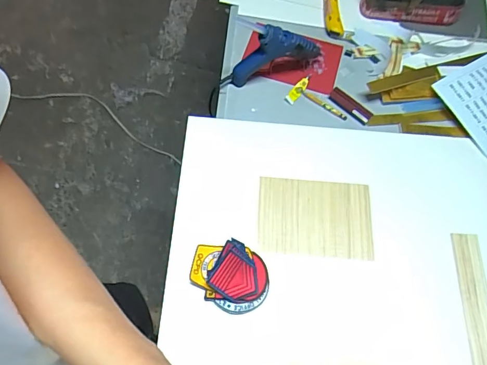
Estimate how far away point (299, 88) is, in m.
0.807
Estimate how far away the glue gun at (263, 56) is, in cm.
76.6
